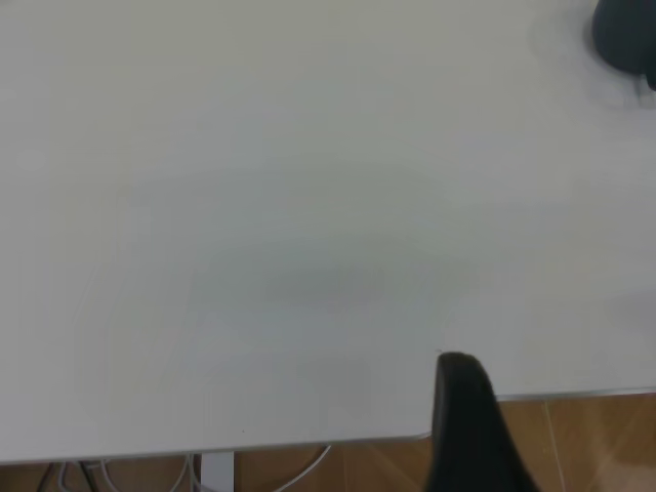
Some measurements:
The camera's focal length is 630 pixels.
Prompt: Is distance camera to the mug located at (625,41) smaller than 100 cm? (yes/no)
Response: Yes.

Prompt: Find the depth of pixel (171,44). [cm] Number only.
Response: 54.0

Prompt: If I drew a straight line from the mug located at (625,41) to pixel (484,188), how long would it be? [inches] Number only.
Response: 6.6

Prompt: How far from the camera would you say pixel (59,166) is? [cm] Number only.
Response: 48.8

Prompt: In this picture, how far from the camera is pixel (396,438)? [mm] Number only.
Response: 411

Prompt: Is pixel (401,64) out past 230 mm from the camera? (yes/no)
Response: Yes.

